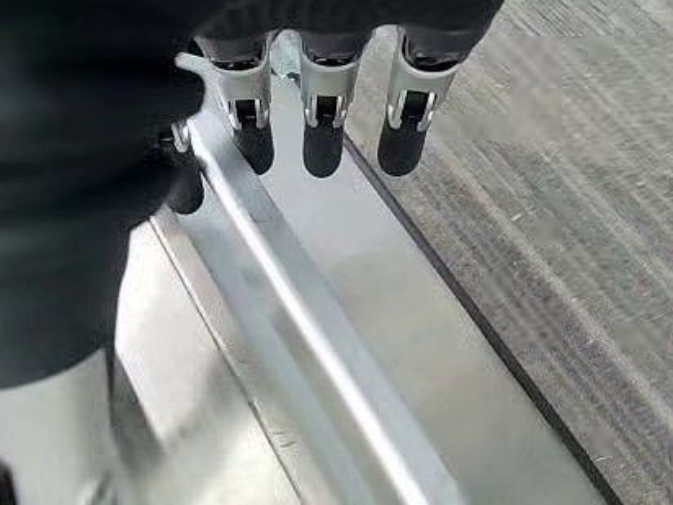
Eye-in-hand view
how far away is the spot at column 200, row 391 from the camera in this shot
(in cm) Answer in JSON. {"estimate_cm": 16.2}
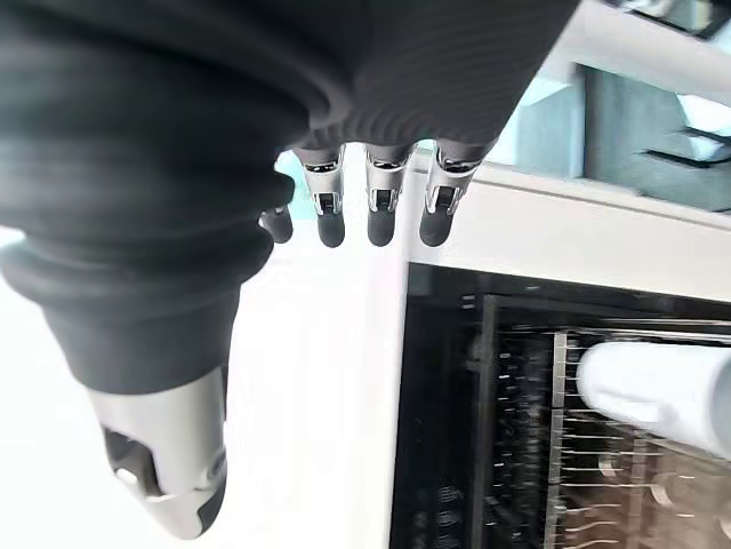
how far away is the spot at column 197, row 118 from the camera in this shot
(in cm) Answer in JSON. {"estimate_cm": 4.4}
